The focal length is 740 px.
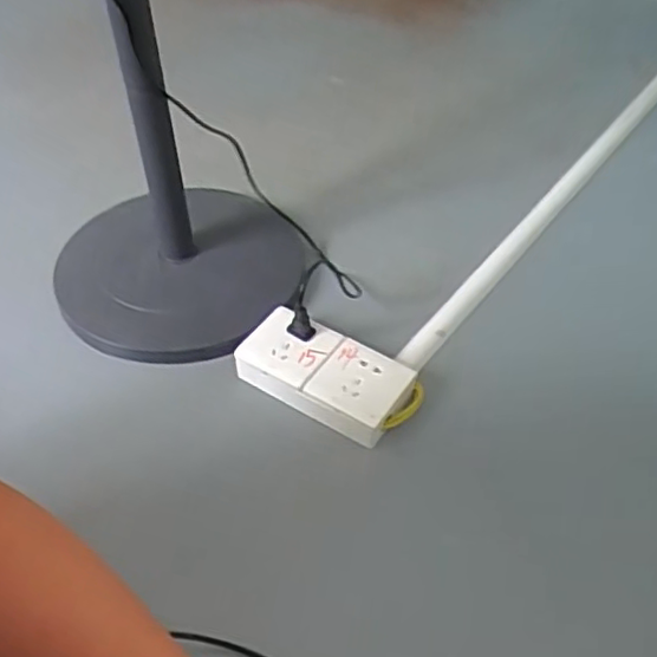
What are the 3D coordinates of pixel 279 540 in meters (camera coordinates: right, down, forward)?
(-0.050, 0.216, 0.737)

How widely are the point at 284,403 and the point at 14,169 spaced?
1.395 ft

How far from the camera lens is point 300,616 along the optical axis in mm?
706

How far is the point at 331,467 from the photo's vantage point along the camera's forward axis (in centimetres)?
74.2

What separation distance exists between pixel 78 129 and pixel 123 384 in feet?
0.918

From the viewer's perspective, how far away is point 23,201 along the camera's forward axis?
35.40 inches

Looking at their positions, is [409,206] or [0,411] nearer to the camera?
[0,411]

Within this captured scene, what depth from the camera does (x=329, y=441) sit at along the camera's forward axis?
75.1 centimetres

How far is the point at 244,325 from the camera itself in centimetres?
81.6

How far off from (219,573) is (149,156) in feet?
1.465

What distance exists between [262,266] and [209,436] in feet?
0.670

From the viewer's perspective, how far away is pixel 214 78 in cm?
128.6

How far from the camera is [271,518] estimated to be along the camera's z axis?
0.748 meters

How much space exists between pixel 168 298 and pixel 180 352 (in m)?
0.087

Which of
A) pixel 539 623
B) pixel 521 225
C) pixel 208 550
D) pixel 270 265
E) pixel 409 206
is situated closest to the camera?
pixel 539 623

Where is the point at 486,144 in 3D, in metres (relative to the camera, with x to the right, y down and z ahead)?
(0.277, -0.322, 1.323)

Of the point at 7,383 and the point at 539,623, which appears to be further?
the point at 7,383

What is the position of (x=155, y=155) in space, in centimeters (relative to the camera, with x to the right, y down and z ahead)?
(-18.6, -18.5, 80.5)

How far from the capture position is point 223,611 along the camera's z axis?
710 mm

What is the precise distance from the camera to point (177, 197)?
851 mm

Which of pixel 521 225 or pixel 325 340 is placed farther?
pixel 521 225

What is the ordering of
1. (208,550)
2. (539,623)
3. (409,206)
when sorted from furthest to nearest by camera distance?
1. (409,206)
2. (208,550)
3. (539,623)

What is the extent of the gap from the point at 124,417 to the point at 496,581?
0.427 m
